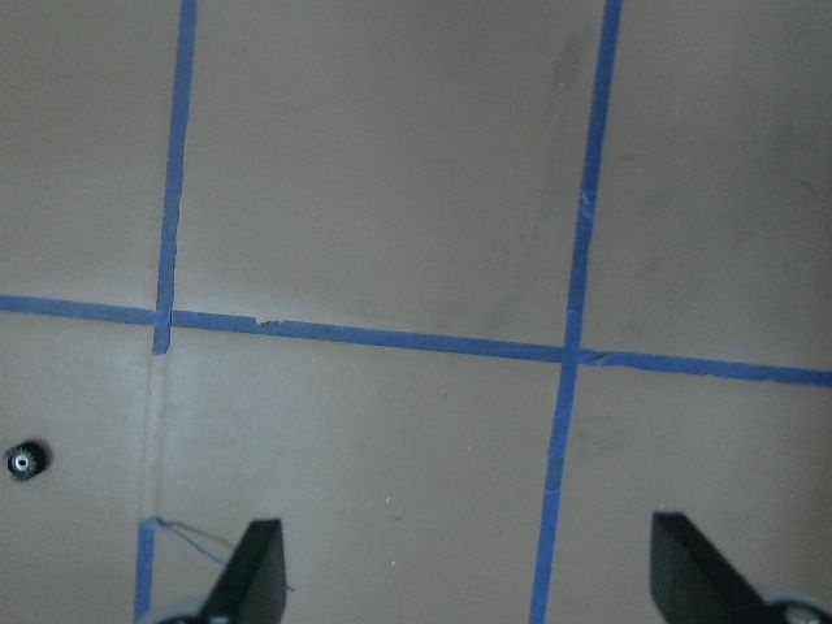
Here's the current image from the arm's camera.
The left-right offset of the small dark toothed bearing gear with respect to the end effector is 24.8 cm to the left.
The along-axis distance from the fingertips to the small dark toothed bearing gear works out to 19.7 cm.
